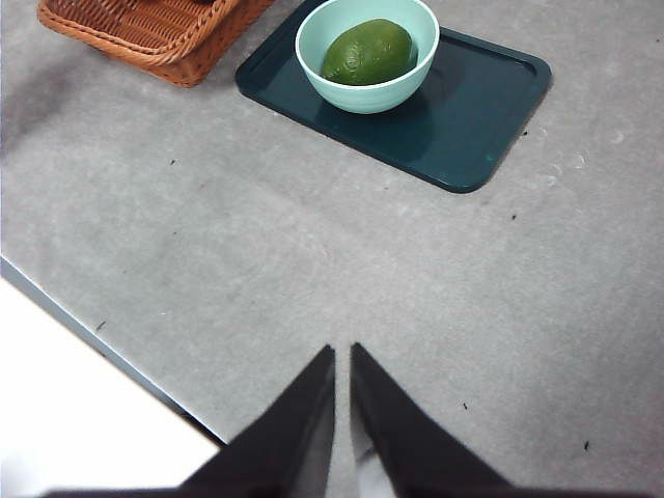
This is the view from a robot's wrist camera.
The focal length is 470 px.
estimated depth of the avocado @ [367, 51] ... 38.8 cm
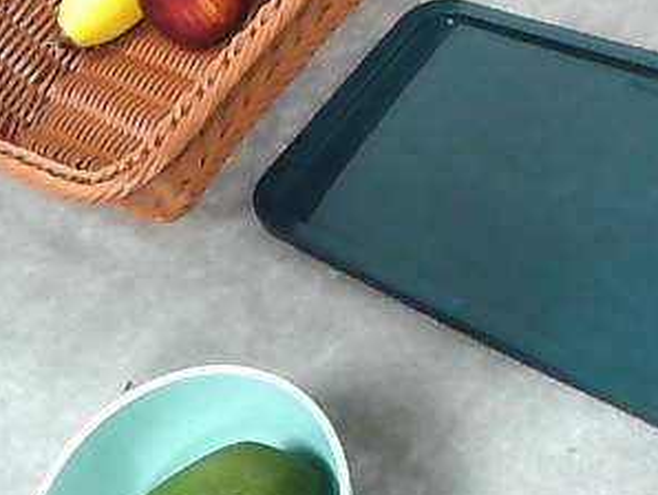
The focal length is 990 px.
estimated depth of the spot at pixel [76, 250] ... 51.0 cm
